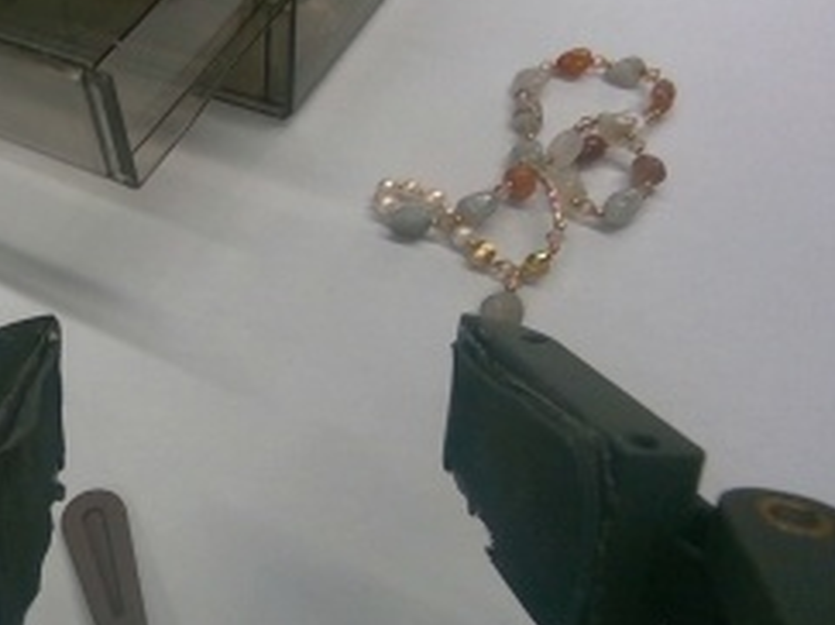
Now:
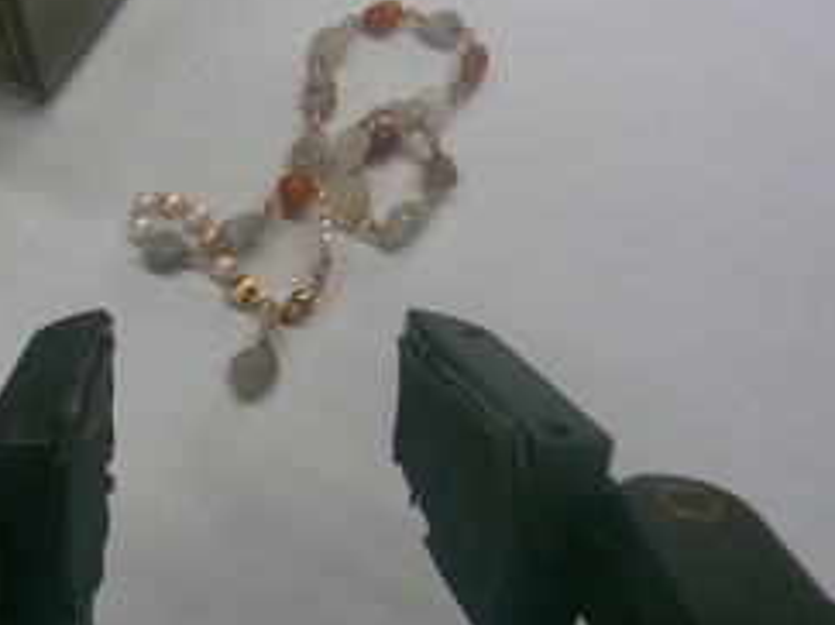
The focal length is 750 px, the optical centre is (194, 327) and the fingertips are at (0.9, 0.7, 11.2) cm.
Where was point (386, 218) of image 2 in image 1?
[605, 202]
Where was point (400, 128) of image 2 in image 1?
[606, 138]
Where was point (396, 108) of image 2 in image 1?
[605, 118]
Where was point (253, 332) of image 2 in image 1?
[494, 287]
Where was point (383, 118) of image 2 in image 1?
[592, 128]
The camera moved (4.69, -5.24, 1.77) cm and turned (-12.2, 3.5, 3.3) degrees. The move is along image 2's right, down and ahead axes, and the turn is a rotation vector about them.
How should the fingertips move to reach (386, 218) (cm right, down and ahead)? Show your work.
Same point in image 1: (605, 202)
Lens distortion: small
With the camera's turn undone = (605, 202) rotated by (12.2, -3.5, -3.3) degrees = (558, 12)
Shift in y = 12 − 218 = -206 px
Pixels from centre = 12 − 327 = -315 px
Depth = (focal length × move down − pixels from centre × move ahead) ÷ shift = (750 × (-5.24) − (-315) × 1.77) ÷ (-206) = (-3930 − (-557.55)) ÷ (-206) = -3372.45 ÷ (-206) = 16.4 cm
Right of the camera = (x − centre x) × depth ÷ focal length = (386 − 194) × 16.4 ÷ 750 = 4.2 cm
Down from the camera = (y − centre y) × depth ÷ focal length = (218 − 327) × 16.4 ÷ 750 = -2.4 cm
Offset = (right, down, depth) − fingertips = (4.2, -2.4, 16.4) − (0.9, 0.7, 11.2) = (3.3, -3.1, 5.2) cm
Between the fingers? no
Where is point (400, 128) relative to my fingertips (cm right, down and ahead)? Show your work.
Same point in image 1: (606, 138)
Lens distortion: small
With the camera's turn undone = (606, 138) rotated by (12.2, -3.5, -3.3) degrees = (563, -59)
Shift in y = -59 − 128 = -187 px
Pixels from centre = -59 − 327 = -386 px
Depth = (focal length × move down − pixels from centre × move ahead) ÷ shift = (750 × (-5.24) − (-386) × 1.77) ÷ (-187) = (-3930 − (-683.22)) ÷ (-187) = -3246.78 ÷ (-187) = 17.4 cm
Right of the camera = (x − centre x) × depth ÷ focal length = (400 − 194) × 17.4 ÷ 750 = 4.8 cm
Down from the camera = (y − centre y) × depth ÷ focal length = (128 − 327) × 17.4 ÷ 750 = -4.6 cm
Offset = (right, down, depth) − fingertips = (4.8, -4.6, 17.4) − (0.9, 0.7, 11.2) = (3.9, -5.3, 6.2) cm
Between the fingers? no
